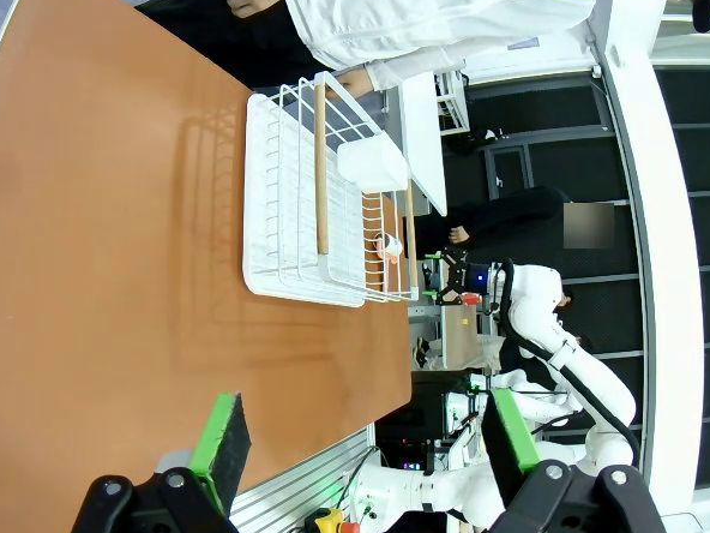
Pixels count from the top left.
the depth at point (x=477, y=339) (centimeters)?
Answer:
Around 268.4 centimeters
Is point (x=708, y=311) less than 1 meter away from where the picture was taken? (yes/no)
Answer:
No
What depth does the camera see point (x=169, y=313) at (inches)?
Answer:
Around 18.0 inches
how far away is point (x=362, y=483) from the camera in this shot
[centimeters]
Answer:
Around 100.7 centimeters
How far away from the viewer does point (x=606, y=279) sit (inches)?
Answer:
Around 121.6 inches
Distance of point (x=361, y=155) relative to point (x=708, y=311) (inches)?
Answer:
Around 129.9 inches
